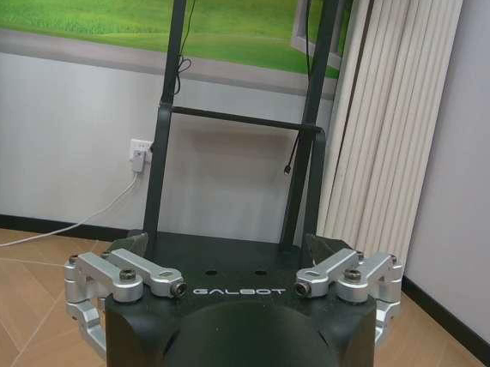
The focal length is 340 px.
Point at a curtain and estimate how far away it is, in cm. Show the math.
Position in the image: (387, 119)
Endpoints: (342, 89), (437, 109)
Apparent size = √((437 − 342)² + (109 − 89)²) = 97 px
Real size ≈ 35.5 cm
Distance from the camera = focal length × real size ÷ apparent size = 340 × 35.5 ÷ 97 = 124.4 cm
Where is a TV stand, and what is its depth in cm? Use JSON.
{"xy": [237, 117], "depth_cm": 100.9}
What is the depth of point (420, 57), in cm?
115.8
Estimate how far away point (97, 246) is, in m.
1.31
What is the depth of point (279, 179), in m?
1.37
